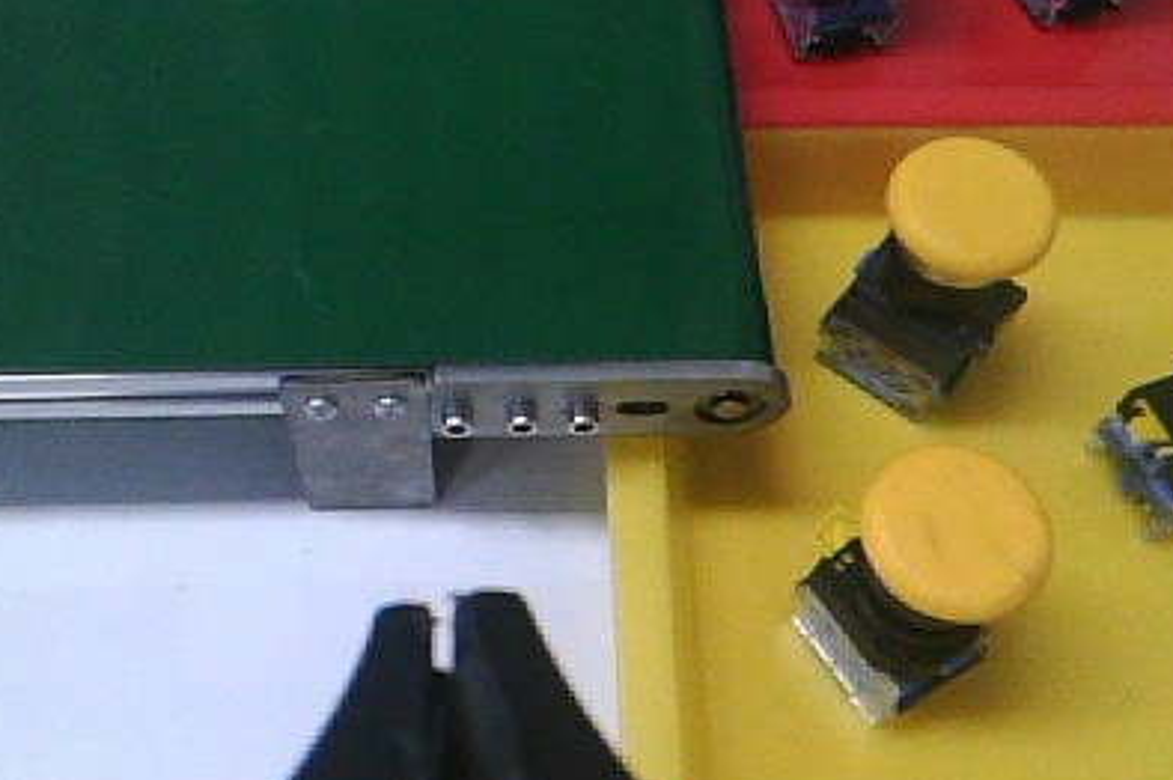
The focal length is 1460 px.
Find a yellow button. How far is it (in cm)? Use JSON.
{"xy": [954, 528], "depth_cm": 29.7}
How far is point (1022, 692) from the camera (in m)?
0.35
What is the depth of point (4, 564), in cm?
37.8
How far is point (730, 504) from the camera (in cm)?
38.2
